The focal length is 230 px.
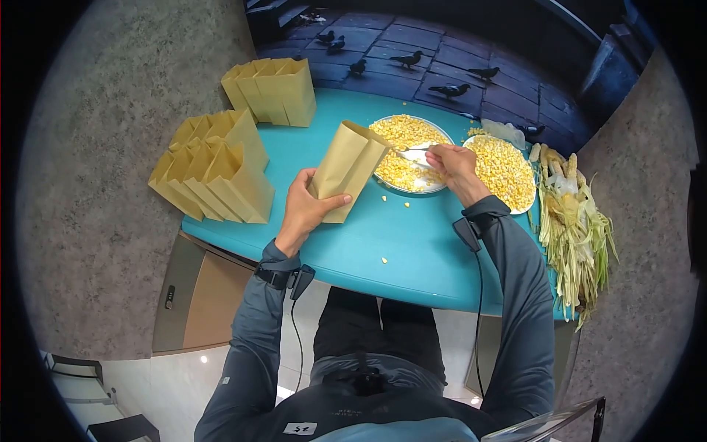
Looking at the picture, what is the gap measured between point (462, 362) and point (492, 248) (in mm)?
1011

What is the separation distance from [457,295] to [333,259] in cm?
27.3

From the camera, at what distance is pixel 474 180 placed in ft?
1.222

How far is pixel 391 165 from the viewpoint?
51.3cm

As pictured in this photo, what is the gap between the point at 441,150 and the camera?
0.440 meters

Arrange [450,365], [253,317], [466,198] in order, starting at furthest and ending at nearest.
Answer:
[450,365] > [466,198] > [253,317]

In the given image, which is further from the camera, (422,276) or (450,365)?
(450,365)

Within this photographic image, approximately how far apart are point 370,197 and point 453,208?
20.1 cm

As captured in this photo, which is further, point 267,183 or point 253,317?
point 267,183

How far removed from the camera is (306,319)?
1.050 m

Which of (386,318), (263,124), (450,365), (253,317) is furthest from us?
(450,365)

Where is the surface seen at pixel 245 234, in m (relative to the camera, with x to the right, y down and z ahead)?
(-0.271, 0.031, 0.482)

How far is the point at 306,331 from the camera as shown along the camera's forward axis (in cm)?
105.3

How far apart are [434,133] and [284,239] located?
0.470m

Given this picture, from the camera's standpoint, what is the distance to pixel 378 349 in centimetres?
50.0

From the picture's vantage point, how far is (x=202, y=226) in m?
0.484

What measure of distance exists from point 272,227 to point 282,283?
5.96 inches

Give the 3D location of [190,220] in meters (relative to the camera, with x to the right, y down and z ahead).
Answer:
(-0.452, -0.002, 0.477)

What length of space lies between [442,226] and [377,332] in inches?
12.82

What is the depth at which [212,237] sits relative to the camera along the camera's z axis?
1.606ft

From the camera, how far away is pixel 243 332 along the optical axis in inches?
13.18

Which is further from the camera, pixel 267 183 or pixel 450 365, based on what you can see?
pixel 450 365

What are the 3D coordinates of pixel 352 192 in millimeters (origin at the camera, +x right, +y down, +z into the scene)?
(-15, -56, 424)
